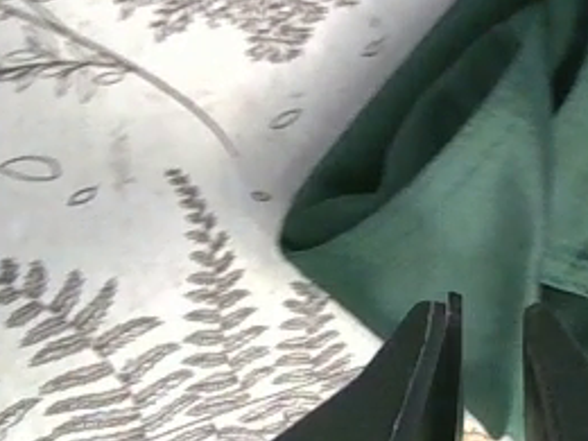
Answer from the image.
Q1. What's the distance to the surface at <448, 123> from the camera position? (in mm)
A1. Around 175 mm.

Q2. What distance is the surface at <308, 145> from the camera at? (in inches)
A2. Around 7 in.

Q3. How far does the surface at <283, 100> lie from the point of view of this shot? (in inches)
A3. Maybe 7 in.

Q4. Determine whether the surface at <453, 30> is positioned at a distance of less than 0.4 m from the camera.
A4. yes

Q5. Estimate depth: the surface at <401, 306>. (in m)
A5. Depth: 0.18 m.

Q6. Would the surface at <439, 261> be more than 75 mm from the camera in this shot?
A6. yes

